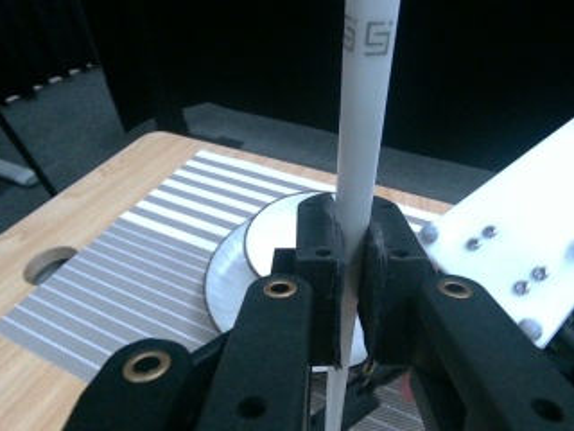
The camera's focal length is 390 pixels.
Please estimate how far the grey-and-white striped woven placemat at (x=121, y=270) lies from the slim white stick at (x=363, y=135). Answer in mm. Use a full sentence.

The distance of the grey-and-white striped woven placemat at (x=121, y=270) from the slim white stick at (x=363, y=135) is about 356 mm.

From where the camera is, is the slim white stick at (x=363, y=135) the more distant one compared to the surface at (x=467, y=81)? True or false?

false

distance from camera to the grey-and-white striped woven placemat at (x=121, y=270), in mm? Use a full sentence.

The depth of the grey-and-white striped woven placemat at (x=121, y=270) is 380 mm.

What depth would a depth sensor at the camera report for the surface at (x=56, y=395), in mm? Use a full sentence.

The picture puts the surface at (x=56, y=395) at a depth of 293 mm.

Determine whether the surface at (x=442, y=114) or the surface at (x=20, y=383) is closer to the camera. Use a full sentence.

Out of the surface at (x=442, y=114) and the surface at (x=20, y=383), closest to the camera is the surface at (x=20, y=383).

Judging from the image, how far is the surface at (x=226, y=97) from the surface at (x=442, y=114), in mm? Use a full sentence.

The real-world distance between the surface at (x=226, y=97) and the surface at (x=442, y=114) is approximately 851 mm.

